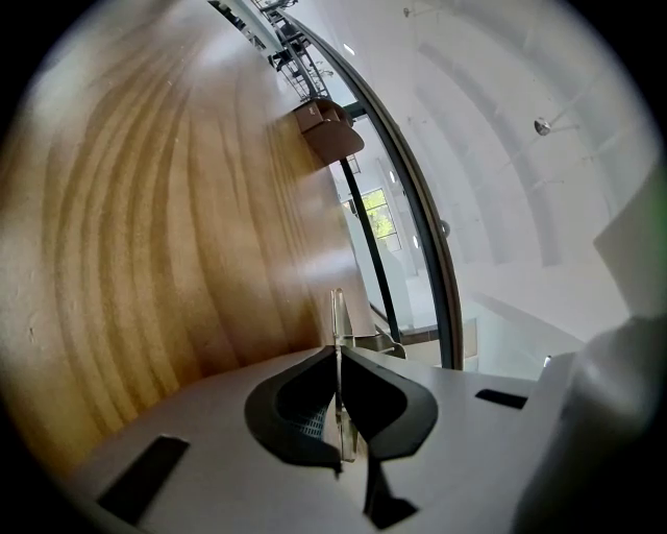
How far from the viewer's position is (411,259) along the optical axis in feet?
20.73

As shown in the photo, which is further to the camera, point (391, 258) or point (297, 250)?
point (391, 258)

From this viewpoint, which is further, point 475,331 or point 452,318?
point 475,331

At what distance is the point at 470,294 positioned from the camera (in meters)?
2.20

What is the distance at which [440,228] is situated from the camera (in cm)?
43.8

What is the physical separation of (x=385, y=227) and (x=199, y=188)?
688.1 cm

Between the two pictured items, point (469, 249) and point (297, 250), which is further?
point (469, 249)

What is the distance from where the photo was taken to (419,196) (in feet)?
1.46

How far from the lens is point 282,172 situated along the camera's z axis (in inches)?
6.76

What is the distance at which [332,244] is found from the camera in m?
0.28

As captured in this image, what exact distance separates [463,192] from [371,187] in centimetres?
379.3

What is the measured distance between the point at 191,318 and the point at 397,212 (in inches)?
269.51

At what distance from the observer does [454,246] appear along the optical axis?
447.9cm

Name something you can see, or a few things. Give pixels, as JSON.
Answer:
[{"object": "clear plate", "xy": [337, 312]}]

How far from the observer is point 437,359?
2.58m

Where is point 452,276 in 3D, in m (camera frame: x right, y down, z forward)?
(0.385, 0.021, 0.435)

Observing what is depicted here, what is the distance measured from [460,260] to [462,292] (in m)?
2.68

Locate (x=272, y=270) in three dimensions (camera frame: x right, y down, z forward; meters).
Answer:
(-0.048, 0.000, 0.121)
